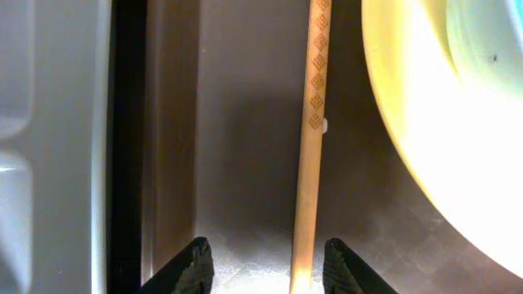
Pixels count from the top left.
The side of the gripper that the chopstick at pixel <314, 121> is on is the right.
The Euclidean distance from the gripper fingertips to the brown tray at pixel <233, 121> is 4.8 centimeters.
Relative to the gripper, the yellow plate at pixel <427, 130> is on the right.
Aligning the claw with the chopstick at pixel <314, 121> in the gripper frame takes 1.9 centimeters right and 3.4 centimeters up.
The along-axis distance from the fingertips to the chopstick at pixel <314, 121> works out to 3.0 centimeters.
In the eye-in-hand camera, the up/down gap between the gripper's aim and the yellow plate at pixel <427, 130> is 3.5 centimeters up.
